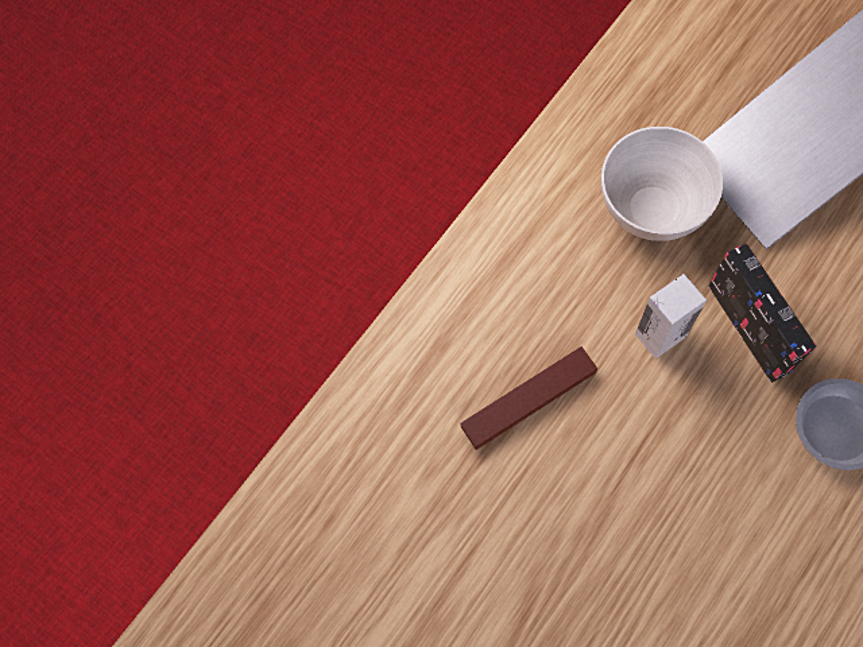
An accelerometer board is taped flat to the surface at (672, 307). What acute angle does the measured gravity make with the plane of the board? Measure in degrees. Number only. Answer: 89
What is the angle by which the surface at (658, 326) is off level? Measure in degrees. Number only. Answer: 90
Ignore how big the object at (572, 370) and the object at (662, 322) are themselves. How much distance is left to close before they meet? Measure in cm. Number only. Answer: 5.5
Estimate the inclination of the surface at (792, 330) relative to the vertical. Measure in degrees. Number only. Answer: 90
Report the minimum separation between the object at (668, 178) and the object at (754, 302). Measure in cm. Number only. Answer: 4.2
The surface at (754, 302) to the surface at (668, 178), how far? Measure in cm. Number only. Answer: 18.1
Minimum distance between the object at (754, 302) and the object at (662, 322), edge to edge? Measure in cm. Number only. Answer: 4.7
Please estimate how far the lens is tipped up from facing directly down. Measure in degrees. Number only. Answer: 20
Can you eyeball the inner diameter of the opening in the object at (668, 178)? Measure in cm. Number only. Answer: 11.2
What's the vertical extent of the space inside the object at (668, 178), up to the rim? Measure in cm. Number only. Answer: 6.1
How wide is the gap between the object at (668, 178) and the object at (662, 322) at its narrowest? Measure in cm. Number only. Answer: 5.6
